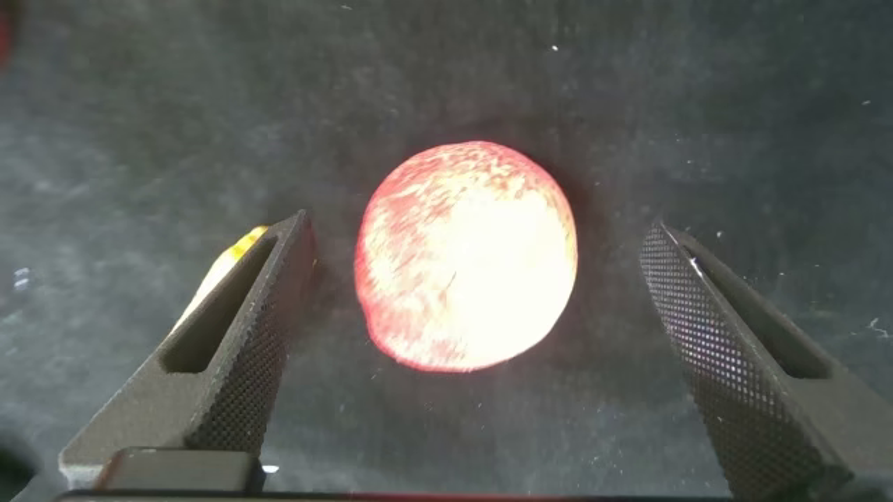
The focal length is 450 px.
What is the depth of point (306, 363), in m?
0.21
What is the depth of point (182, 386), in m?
0.07
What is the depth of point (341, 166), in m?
0.17
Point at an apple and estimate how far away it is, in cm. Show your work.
Pixel: (466, 257)
Endpoints: (355, 272), (575, 242)
Span in the image = √((575 - 355)² + (272 - 242)²) = 222 px
Real span ≈ 6.2 cm
Distance = focal length · real span / span in the image = 450 · 6.2 / 222 = 12.6 cm
